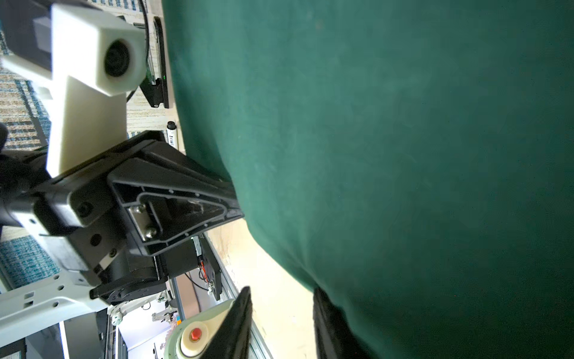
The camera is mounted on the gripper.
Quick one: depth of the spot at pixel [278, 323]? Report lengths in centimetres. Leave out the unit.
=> 16.6
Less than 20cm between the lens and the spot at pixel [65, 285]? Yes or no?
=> No
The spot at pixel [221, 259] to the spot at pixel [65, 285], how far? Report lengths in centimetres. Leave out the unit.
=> 21.4
